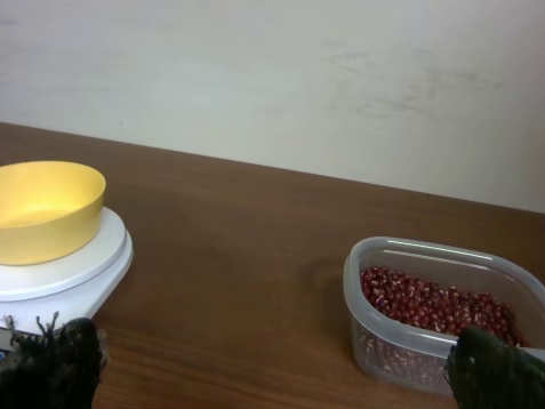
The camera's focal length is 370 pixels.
Is the bowl near x=21, y=209 located on the left relative to the gripper in this image?
yes
tcp to the bowl near x=21, y=209 along the approach axis, how far
Approx. 24.7 centimetres.
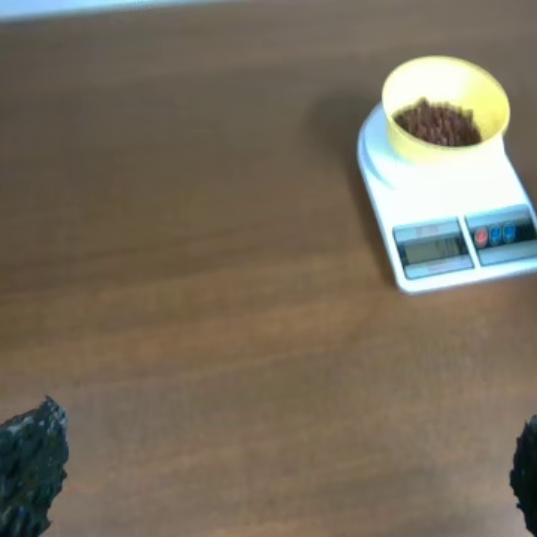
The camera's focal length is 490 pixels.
Is the scale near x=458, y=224 located on the left relative to the gripper in this image?
no
tcp to the scale along the approach axis, how far
Approx. 36.7 centimetres.
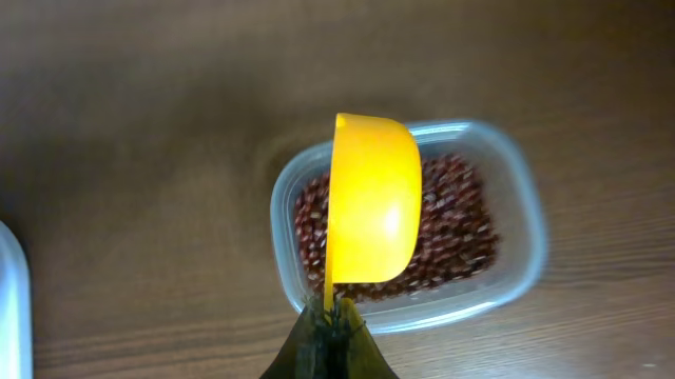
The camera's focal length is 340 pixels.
Is the smooth orange-yellow plastic scoop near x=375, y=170 located on the left relative to the gripper in this image?
no
tcp to the smooth orange-yellow plastic scoop along the approach axis, how far
Approx. 2.2 centimetres.
